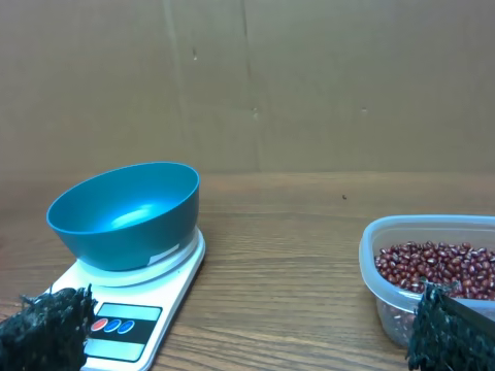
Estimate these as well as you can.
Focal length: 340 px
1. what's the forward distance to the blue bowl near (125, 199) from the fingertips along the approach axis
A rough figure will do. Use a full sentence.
Ignoring sideways offset, the blue bowl near (125, 199) is ahead of the fingertips along the gripper's axis by 0.32 m.
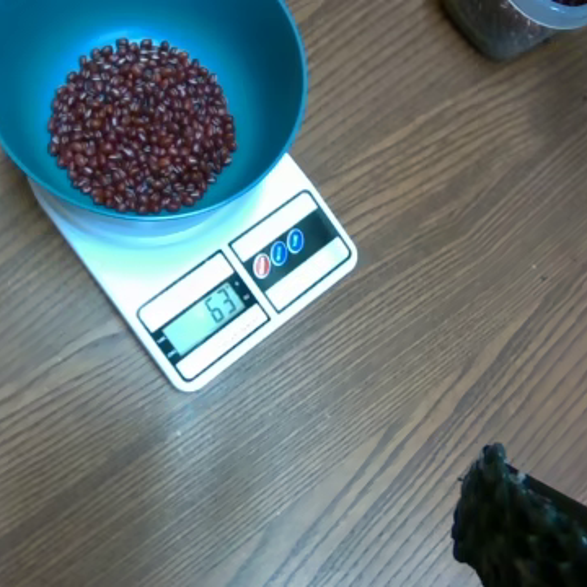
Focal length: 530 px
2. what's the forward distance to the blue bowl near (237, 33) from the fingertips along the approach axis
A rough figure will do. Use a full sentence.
Ignoring sideways offset, the blue bowl near (237, 33) is ahead of the fingertips along the gripper's axis by 0.28 m.
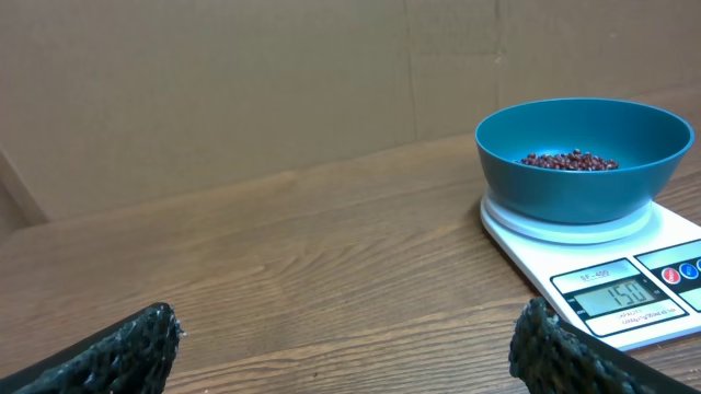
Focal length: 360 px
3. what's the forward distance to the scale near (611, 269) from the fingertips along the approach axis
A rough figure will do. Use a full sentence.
Ignoring sideways offset, the scale near (611, 269) is ahead of the fingertips along the gripper's axis by 0.15 m.
